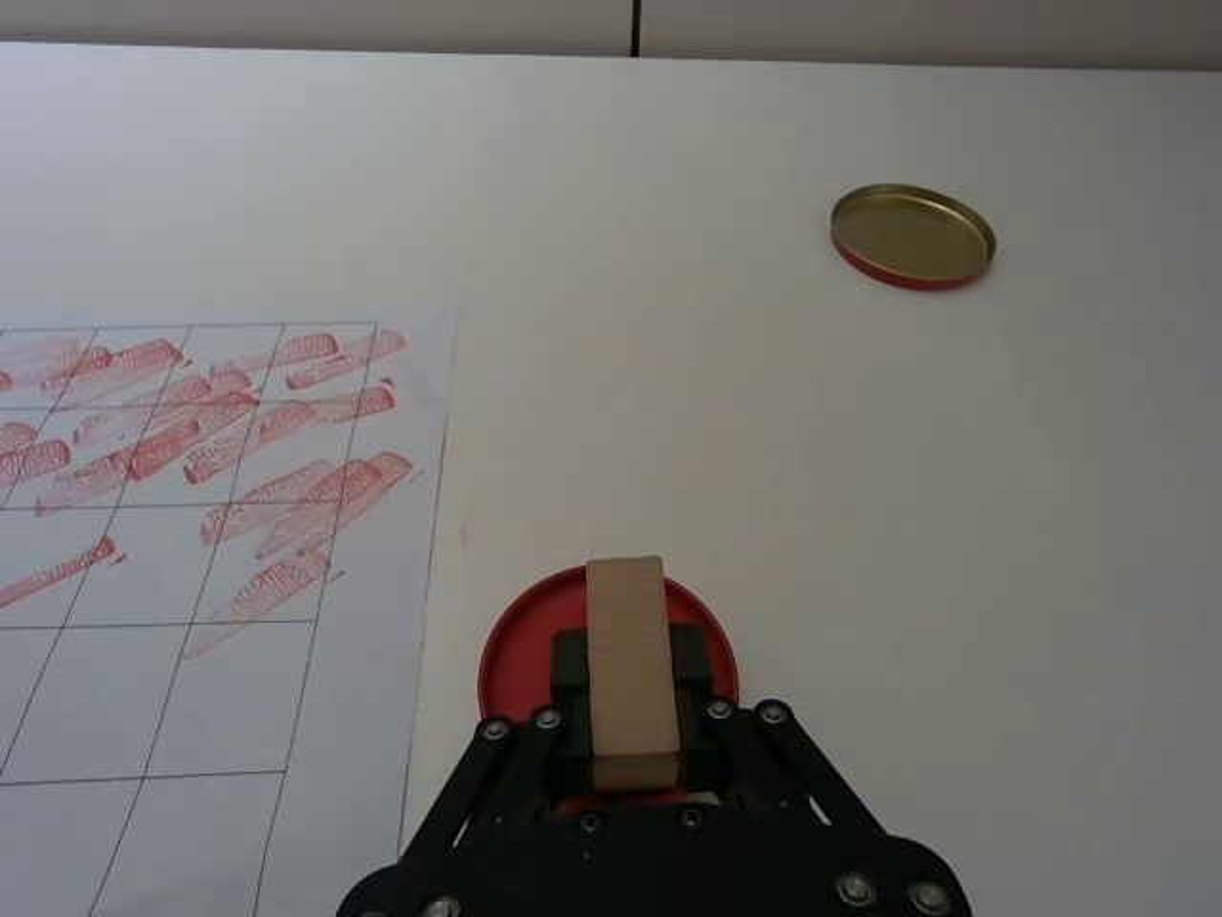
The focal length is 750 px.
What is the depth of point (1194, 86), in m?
0.389
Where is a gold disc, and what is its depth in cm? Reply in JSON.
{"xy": [915, 234], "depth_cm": 30.8}
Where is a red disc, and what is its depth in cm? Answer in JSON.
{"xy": [512, 640], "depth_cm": 19.9}
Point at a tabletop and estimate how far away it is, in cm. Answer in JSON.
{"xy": [764, 440], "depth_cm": 24.6}
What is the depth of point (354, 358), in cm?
26.3
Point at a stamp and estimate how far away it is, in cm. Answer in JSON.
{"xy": [631, 640], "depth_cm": 16.2}
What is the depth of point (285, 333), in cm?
26.9
